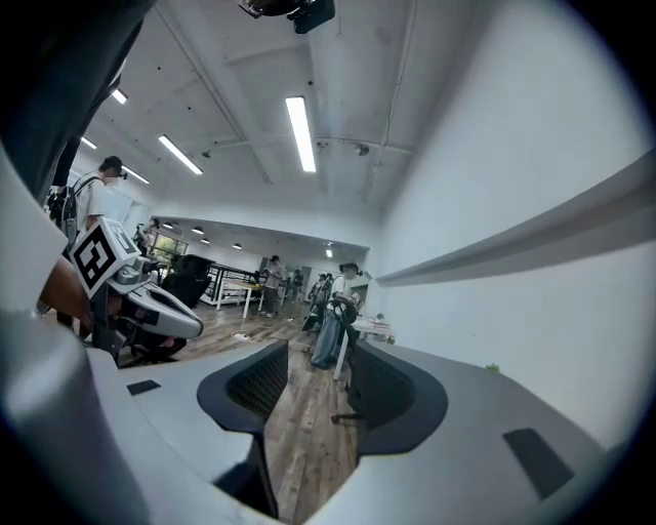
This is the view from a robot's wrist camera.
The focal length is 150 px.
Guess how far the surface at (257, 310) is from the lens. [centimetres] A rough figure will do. 398 centimetres
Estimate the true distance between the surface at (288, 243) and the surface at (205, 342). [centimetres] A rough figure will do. 350 centimetres
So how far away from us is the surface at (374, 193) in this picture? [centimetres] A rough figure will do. 286 centimetres
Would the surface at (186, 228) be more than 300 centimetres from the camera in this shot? yes
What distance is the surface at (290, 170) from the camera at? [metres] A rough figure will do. 2.87 metres
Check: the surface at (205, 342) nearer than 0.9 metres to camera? no
